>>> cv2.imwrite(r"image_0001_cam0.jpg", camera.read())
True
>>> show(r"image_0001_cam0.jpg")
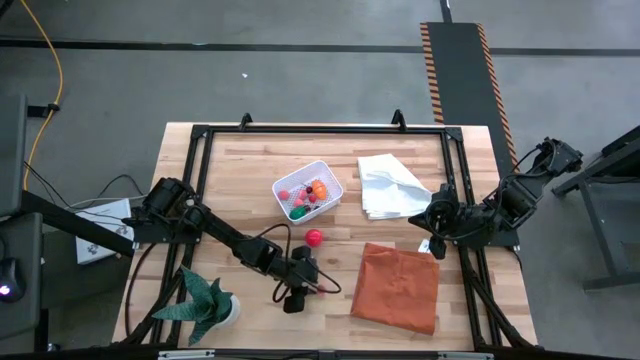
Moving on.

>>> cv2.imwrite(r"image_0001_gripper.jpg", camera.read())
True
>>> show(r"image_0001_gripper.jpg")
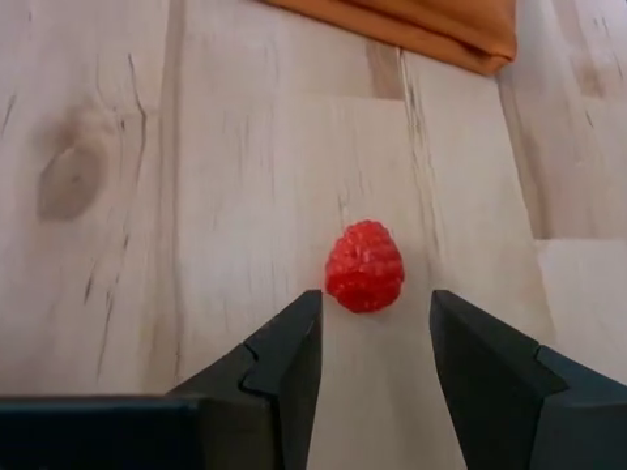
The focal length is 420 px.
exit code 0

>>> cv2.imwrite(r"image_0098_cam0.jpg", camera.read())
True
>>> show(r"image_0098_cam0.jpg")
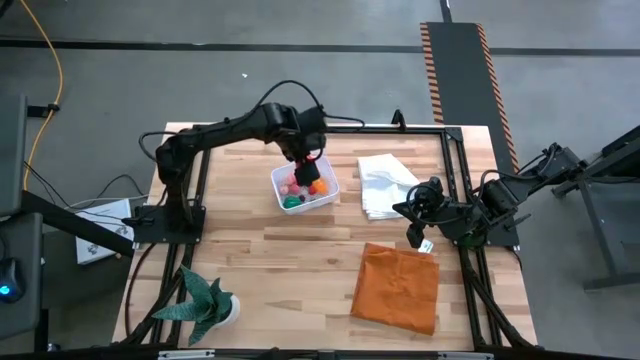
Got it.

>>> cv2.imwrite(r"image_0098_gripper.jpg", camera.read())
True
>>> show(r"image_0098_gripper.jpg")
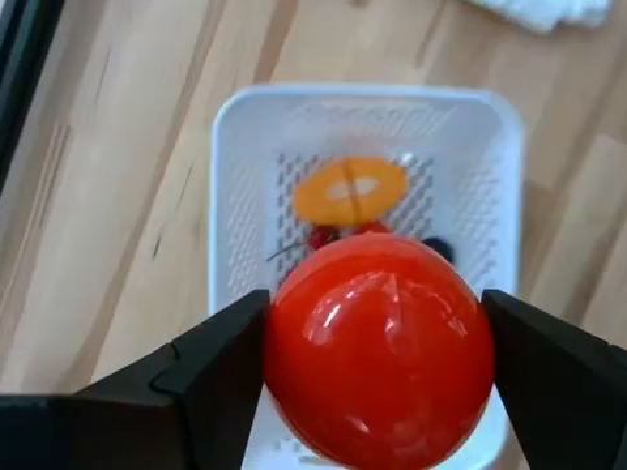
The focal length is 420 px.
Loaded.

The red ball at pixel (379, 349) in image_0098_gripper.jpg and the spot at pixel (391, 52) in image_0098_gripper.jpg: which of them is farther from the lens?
The spot at pixel (391, 52) in image_0098_gripper.jpg
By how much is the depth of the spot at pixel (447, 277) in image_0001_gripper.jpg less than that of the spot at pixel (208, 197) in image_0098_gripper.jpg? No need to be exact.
15 cm
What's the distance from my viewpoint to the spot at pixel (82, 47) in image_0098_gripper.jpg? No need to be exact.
Approximately 28 cm
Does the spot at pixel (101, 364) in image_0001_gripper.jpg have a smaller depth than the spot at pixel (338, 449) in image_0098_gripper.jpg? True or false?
False
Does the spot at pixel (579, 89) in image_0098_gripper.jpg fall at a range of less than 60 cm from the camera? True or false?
True
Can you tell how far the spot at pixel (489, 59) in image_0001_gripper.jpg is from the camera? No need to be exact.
Approximately 17 cm
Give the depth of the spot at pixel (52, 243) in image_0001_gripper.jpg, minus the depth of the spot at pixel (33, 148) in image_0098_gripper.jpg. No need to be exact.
-17 cm
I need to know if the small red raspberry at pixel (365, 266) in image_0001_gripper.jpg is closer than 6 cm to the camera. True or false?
False
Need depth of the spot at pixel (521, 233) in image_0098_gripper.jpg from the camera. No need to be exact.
Approximately 28 cm
